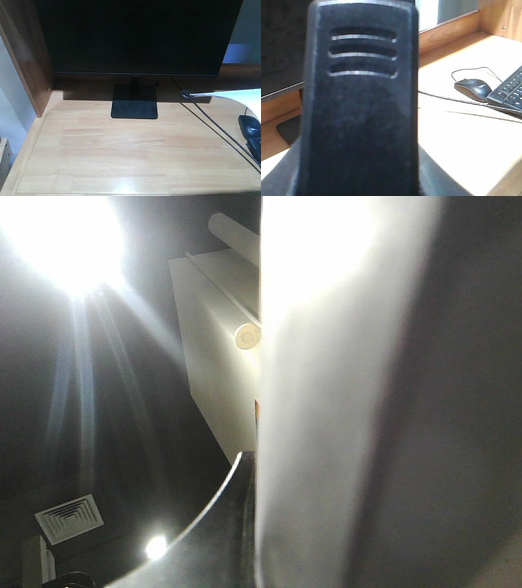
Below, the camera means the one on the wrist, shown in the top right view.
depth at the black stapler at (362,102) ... 0.09 metres
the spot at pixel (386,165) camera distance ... 0.08 metres
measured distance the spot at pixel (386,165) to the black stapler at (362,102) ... 0.02 metres
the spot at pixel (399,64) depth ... 0.09 metres
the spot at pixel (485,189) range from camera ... 0.61 metres
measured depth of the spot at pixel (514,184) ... 0.62 metres
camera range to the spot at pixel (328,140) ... 0.08 metres
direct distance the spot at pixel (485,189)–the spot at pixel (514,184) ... 0.05 metres
